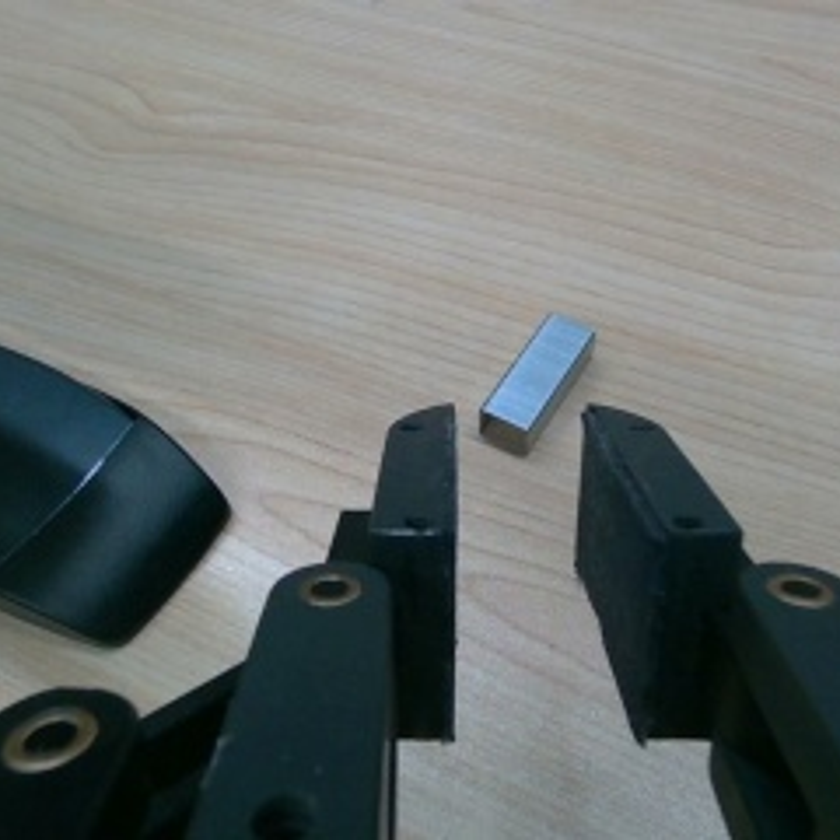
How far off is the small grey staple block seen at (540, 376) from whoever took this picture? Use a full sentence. The range from the camera to the small grey staple block seen at (540, 376) is 17.8 cm.
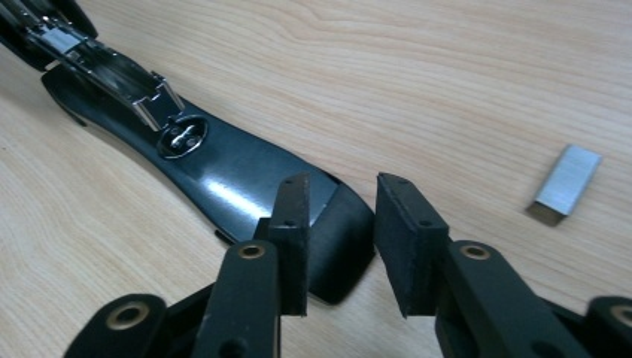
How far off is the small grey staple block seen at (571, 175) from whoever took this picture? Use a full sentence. The range from the camera to the small grey staple block seen at (571, 175) is 13.1 cm.
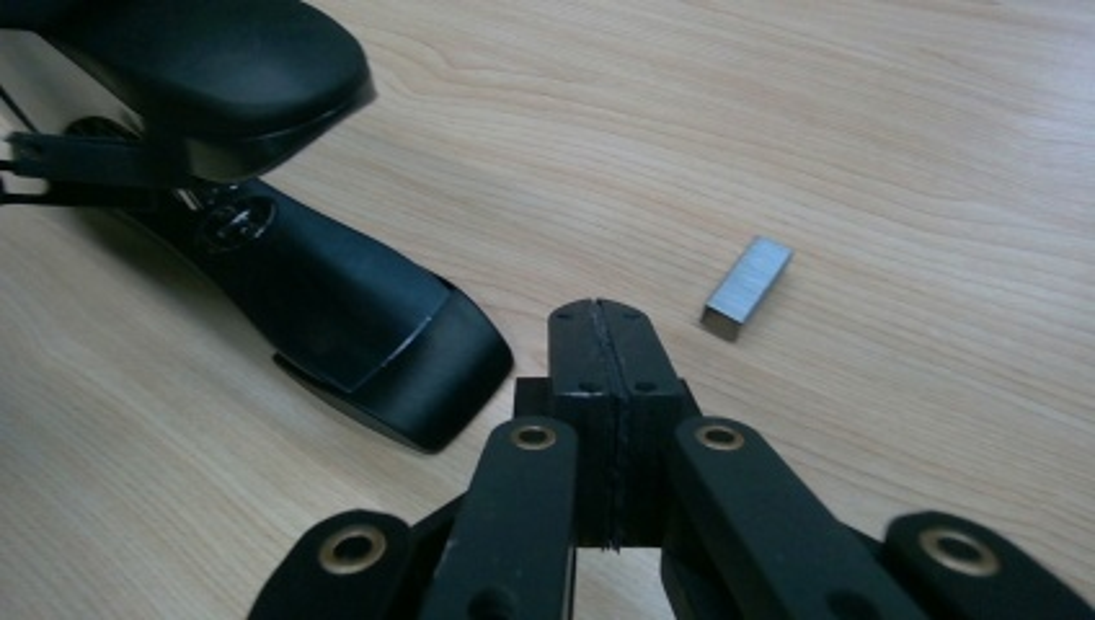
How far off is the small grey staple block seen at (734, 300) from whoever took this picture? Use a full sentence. The range from the camera to the small grey staple block seen at (734, 300) is 16.9 cm.
